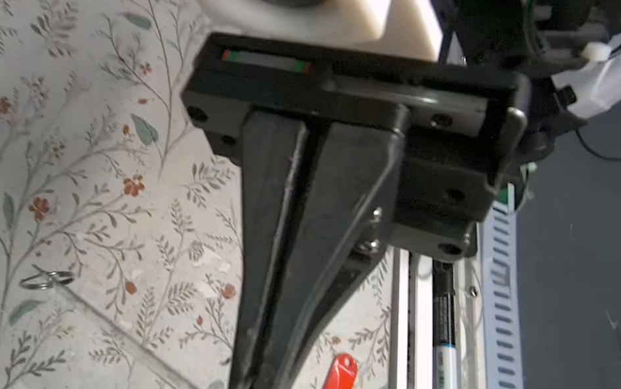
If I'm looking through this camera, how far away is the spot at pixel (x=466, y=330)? 17.7 inches
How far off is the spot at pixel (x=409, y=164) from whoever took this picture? 6.0 inches
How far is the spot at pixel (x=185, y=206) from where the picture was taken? 14.7 inches
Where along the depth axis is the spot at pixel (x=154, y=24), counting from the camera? 16.3 inches
